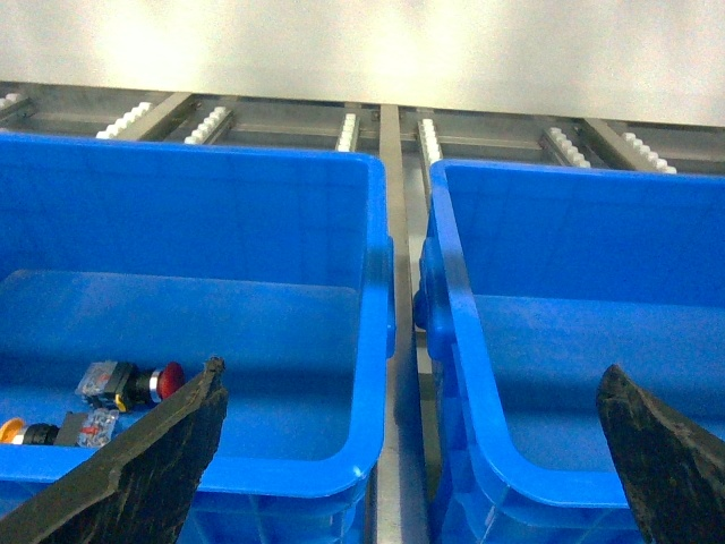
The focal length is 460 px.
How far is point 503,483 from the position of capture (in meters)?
0.19

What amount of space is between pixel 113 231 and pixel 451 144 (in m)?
0.71

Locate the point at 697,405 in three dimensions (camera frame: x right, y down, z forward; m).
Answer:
(0.308, 0.112, 0.424)

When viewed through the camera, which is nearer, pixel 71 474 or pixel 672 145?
pixel 71 474

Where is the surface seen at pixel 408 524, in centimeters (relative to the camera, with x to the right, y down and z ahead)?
(2.6, 16.1, 30.5)

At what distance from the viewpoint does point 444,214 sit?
351 millimetres

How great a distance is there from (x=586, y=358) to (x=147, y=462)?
18.16 inches

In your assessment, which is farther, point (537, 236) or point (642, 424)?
point (537, 236)

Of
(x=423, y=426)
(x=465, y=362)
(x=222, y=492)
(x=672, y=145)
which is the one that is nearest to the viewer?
(x=222, y=492)

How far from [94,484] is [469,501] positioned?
0.721 ft

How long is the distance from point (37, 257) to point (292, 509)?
46.9 cm

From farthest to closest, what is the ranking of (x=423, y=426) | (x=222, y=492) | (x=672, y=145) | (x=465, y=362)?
(x=672, y=145), (x=423, y=426), (x=465, y=362), (x=222, y=492)

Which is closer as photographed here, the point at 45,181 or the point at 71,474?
the point at 71,474

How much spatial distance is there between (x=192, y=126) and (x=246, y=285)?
0.60 meters

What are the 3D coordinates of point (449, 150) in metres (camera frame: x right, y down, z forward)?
(0.171, -0.289, 0.973)

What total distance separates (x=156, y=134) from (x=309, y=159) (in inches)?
22.68

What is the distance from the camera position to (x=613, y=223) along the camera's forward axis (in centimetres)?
45.1

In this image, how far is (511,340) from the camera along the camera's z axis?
1.529ft

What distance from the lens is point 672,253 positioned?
47.2cm

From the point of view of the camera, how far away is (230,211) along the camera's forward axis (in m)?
0.45

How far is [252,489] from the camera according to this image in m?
0.17

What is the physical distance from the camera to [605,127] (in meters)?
0.93

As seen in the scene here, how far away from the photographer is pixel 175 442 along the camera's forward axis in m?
0.08
